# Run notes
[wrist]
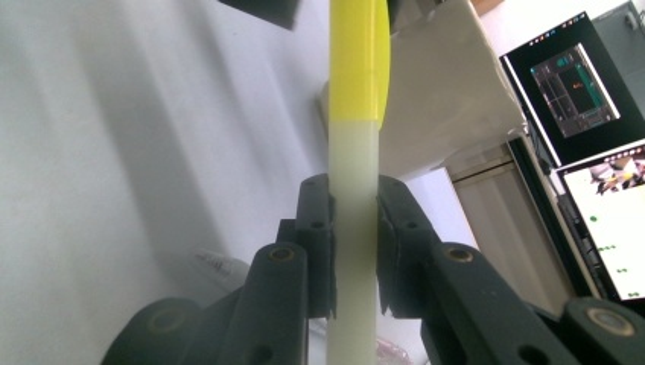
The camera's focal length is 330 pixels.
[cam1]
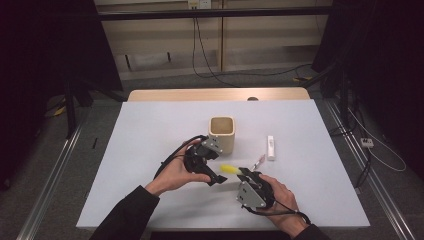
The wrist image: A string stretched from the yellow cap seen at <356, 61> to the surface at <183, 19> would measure 11.9 cm.
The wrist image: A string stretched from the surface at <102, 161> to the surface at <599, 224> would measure 187.1 cm.
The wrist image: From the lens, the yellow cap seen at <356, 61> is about 8.5 cm away.
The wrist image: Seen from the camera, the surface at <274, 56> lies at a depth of 21.3 cm.
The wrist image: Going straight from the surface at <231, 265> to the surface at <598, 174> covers 180.9 cm.
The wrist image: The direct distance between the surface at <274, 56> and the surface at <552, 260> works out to 155.8 cm.
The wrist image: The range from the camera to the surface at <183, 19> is 16.1 cm.
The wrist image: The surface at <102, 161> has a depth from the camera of 10.9 cm.
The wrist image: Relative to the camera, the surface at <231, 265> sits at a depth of 12.8 cm.
